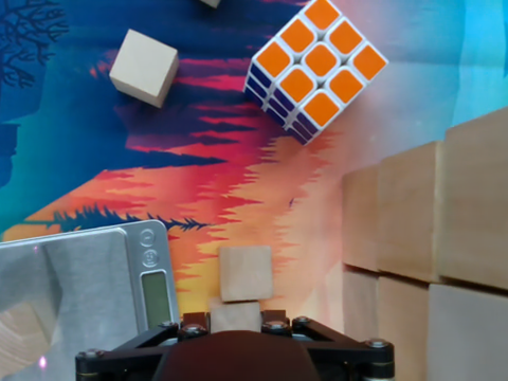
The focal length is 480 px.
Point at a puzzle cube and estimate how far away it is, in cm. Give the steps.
Location: (318, 66)
Opposite edges: (268, 113), (355, 26)
Size in pixels = sqrt((355 - 268)**2 + (113 - 26)**2) = 123 px
Physical size ~ 7.1 cm
Distance from the camera = focal length * physical size / size in pixels = 480 * 7.1 / 123 = 27.7 cm
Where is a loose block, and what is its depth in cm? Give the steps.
Location: (145, 67)
Opposite edges: (132, 96), (156, 40)
Size in pixels = sqrt((156 - 132)**2 + (96 - 40)**2) = 61 px
Physical size ~ 3.7 cm
Distance from the camera = focal length * physical size / size in pixels = 480 * 3.7 / 61 = 29.1 cm
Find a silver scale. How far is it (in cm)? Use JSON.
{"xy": [75, 285], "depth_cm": 28.3}
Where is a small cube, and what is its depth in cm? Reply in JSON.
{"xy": [234, 314], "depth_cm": 27.1}
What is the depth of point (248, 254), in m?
0.279
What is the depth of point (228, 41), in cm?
31.4
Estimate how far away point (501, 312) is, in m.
0.149
